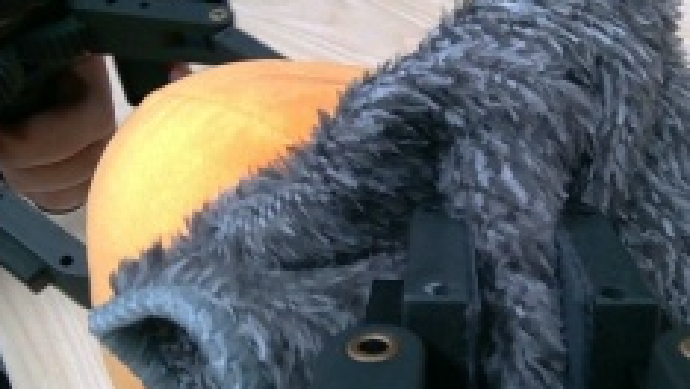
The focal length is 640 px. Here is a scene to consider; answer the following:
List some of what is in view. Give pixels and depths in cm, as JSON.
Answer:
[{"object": "grey furry cloth", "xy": [552, 110], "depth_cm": 8.9}]

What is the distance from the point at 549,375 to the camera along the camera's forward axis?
7.8 centimetres

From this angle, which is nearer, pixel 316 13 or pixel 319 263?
pixel 319 263

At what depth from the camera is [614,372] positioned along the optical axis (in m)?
0.070

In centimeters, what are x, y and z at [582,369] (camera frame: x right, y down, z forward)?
(2.8, 2.0, 7.1)

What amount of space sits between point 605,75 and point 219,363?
0.224ft

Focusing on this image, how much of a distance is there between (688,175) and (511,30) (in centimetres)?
3.7

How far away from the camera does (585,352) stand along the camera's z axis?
0.070 metres

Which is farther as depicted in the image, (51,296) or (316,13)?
(316,13)

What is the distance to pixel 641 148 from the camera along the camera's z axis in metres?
0.094

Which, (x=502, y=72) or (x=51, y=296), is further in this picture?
(x=51, y=296)

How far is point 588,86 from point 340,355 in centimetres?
5.4

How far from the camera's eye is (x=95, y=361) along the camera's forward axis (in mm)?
281

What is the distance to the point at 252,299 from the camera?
90 millimetres

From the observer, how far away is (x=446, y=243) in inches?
3.31

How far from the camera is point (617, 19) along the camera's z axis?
0.306ft

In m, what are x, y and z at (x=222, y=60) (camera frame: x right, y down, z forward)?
(-0.040, -0.045, 0.225)

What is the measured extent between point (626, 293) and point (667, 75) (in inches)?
1.88
